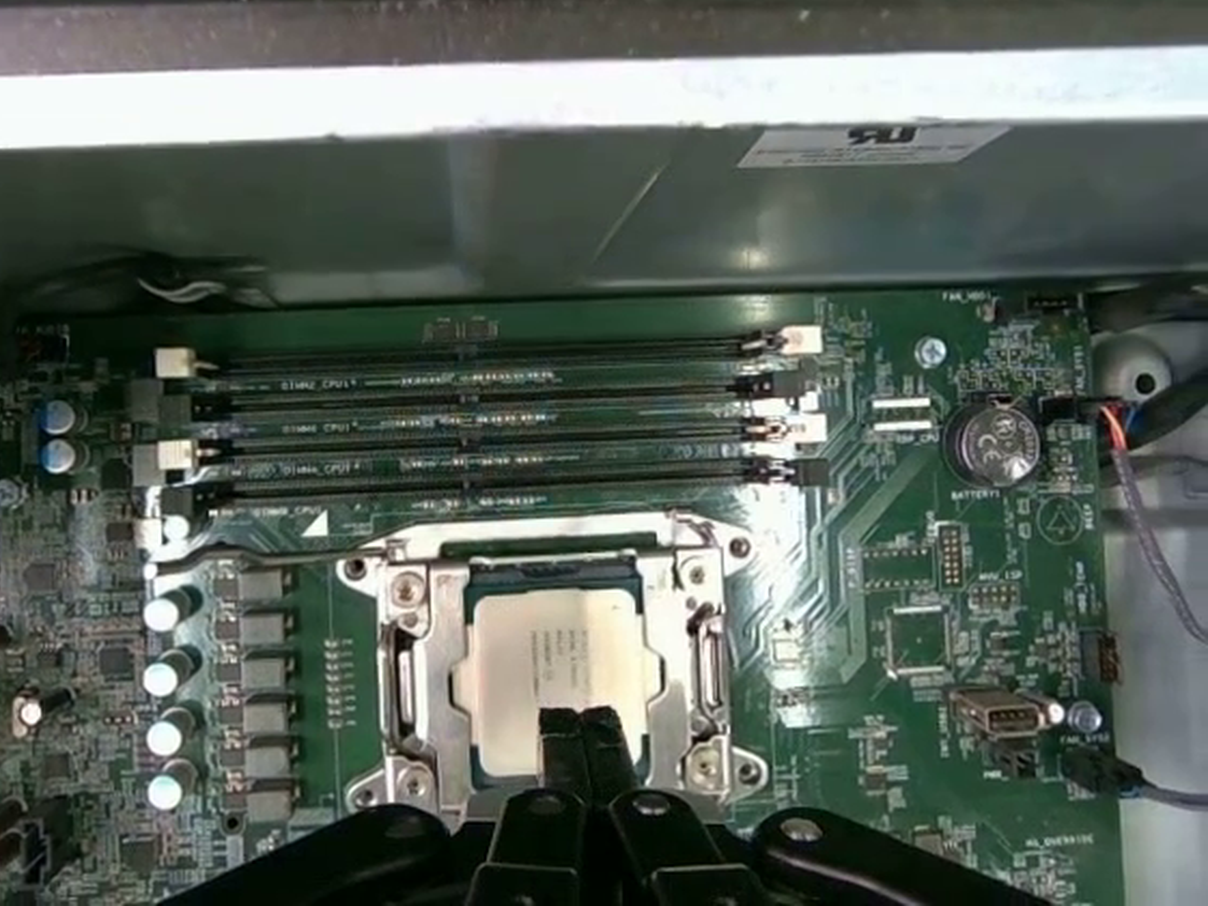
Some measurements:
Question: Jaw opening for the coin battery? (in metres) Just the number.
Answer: 0.02

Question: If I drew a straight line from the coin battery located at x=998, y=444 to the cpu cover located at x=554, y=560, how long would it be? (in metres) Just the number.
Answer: 0.11

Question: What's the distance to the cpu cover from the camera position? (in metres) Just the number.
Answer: 0.21

